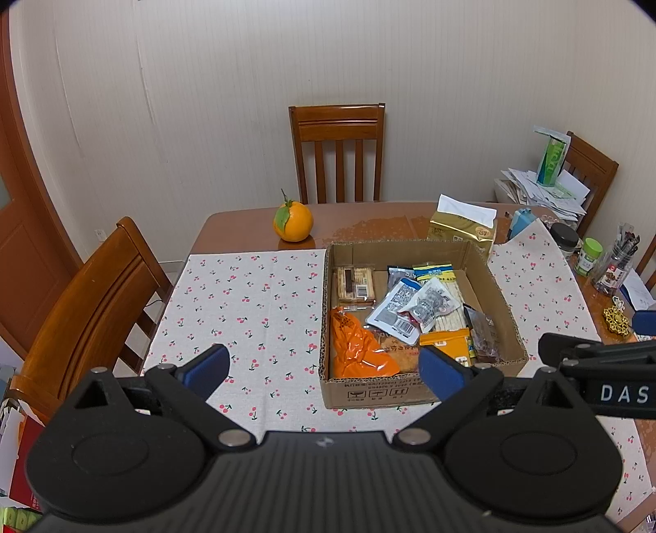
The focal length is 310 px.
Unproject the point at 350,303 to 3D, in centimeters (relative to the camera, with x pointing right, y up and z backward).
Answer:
(3.8, -4.1, -44.9)

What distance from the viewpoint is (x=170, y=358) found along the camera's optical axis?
412 millimetres

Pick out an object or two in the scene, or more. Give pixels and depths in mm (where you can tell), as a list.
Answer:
- yellow packet (449,345)
- cherry-print tablecloth (254,304): 492 mm
- orange bag (355,349): 369 mm
- shallow cardboard box (490,290): 408 mm
- grey-white pouch (400,308): 422 mm
- leaf (282,218): 574 mm

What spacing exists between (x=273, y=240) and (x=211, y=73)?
36.13 inches

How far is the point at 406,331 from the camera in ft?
1.282

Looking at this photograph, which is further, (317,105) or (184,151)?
(184,151)

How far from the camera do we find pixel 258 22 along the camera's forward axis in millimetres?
858

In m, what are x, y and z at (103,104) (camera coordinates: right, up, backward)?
(-1.060, 0.820, -1.000)

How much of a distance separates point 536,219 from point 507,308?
0.916 feet

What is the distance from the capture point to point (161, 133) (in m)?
1.154

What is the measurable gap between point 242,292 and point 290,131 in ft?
3.059

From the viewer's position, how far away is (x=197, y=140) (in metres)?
1.192

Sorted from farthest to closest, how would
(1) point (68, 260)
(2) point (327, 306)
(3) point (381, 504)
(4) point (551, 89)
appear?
(1) point (68, 260)
(4) point (551, 89)
(2) point (327, 306)
(3) point (381, 504)

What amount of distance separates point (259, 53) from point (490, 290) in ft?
3.829

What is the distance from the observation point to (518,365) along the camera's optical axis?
11.69 inches

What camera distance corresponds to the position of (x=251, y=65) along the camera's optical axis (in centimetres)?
98.5

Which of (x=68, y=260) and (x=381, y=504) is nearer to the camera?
(x=381, y=504)

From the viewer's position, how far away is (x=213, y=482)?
4.5 cm
